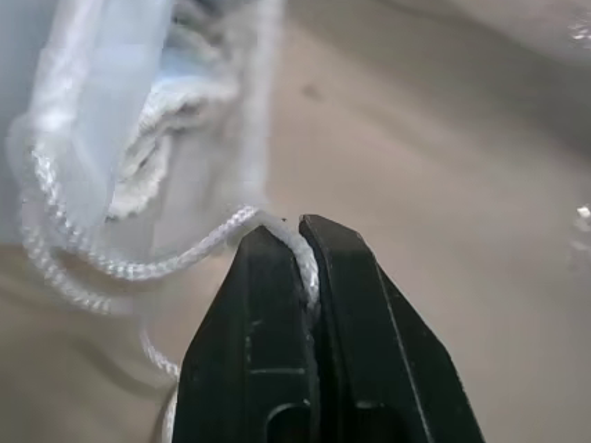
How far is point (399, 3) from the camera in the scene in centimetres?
24.3

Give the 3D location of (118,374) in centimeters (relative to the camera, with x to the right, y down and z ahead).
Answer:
(-4.0, 3.5, 12.2)

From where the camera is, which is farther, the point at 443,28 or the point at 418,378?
the point at 443,28

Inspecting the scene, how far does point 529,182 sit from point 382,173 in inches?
2.42

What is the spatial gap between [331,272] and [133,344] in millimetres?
70

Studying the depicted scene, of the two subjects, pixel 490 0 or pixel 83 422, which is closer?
pixel 83 422

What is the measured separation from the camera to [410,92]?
0.691ft

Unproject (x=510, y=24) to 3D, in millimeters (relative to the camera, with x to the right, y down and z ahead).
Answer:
(102, -94, 266)

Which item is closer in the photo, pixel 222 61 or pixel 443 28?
pixel 222 61

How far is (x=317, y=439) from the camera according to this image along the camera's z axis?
0.063 metres

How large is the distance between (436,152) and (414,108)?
2.1 cm

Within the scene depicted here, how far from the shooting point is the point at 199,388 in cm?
6.1

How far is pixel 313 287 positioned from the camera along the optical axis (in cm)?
7.5

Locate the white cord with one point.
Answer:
[154,266]

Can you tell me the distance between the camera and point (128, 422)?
11.8cm

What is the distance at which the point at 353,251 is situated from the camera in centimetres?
8.0

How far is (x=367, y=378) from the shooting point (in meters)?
0.063

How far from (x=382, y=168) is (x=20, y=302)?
11.7 centimetres
